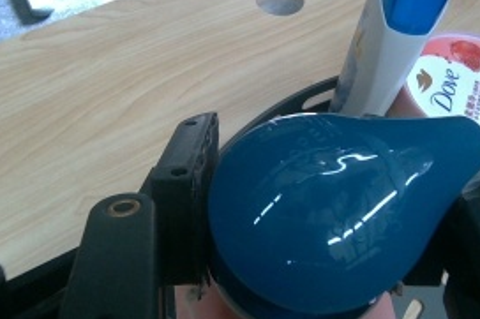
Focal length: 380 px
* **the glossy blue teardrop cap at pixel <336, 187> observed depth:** 73 mm.
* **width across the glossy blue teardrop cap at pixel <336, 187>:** 46 mm.
